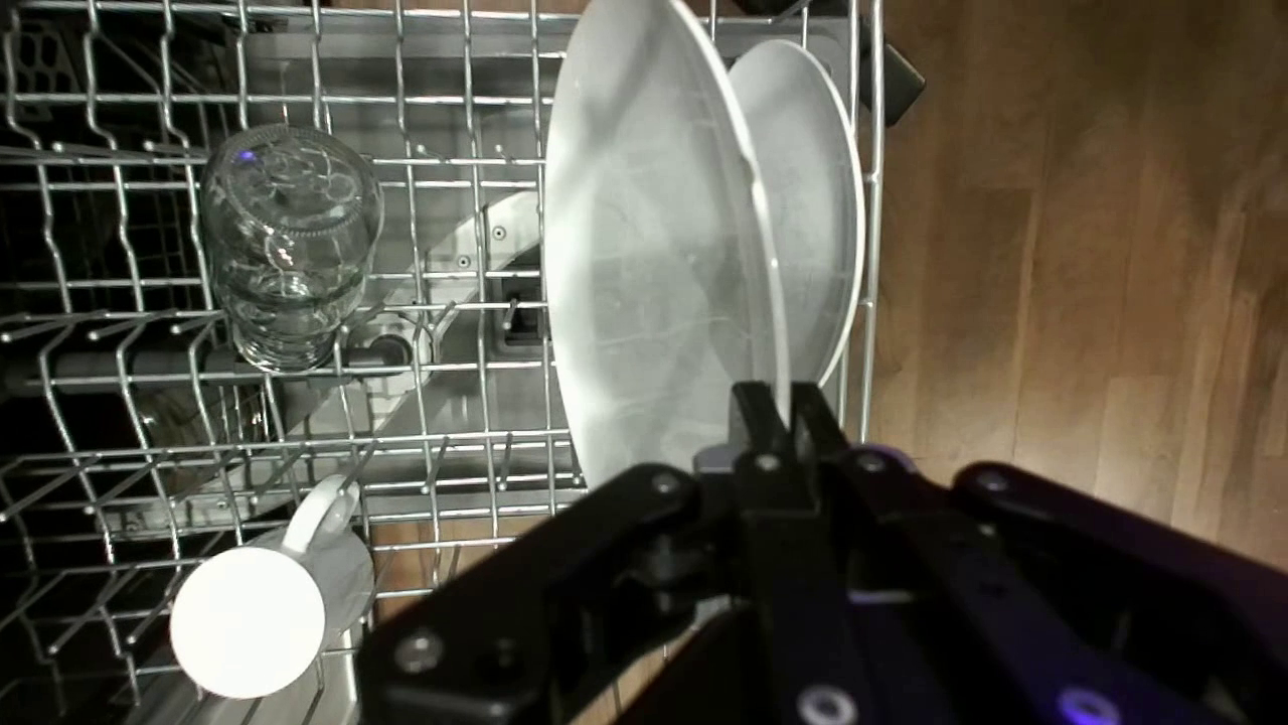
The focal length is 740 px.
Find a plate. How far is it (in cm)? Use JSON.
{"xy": [789, 99], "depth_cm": 36.2}
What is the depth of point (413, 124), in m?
0.472
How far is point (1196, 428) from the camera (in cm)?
120.6
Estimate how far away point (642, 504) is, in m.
0.114
